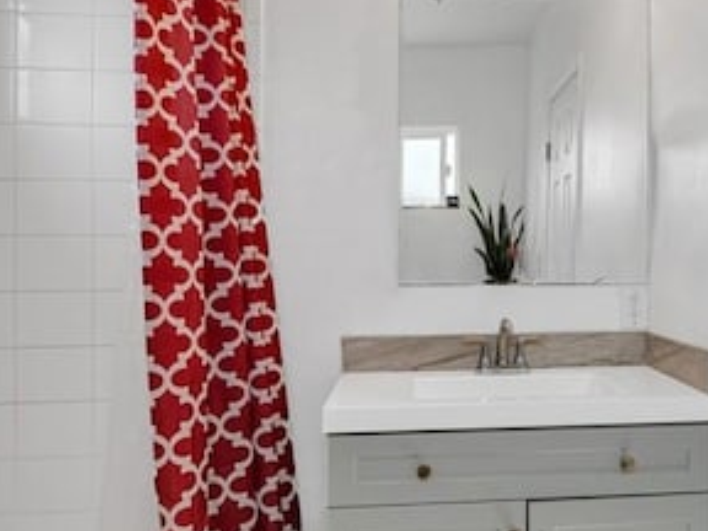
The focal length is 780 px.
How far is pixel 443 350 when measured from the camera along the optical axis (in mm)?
2328

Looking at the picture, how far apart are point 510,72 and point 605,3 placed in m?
0.37

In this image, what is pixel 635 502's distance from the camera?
5.70 feet

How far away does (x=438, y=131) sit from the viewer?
2340 millimetres

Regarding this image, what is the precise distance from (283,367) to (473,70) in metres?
1.04

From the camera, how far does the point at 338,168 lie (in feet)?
7.78

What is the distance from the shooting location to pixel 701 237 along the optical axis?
5.94 feet

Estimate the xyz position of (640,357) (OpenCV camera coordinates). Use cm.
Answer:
(88, 28, 228)

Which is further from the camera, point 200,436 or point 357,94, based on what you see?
point 357,94

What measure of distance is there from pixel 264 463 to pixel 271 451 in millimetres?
37

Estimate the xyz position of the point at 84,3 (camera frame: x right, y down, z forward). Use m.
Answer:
(-0.59, -0.59, 1.93)

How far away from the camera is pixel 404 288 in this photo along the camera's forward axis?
7.75 ft

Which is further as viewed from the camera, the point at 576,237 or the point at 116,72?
the point at 576,237

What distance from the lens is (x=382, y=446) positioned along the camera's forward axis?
70.5 inches

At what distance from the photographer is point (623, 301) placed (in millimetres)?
2297

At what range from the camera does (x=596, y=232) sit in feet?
7.43

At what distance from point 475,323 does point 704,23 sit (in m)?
1.06

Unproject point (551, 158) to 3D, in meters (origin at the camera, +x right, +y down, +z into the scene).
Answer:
(0.60, -0.32, 2.28)

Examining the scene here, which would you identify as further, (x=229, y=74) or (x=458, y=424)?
(x=229, y=74)

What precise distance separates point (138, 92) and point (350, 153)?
2.47 ft

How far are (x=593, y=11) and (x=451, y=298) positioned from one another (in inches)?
38.3
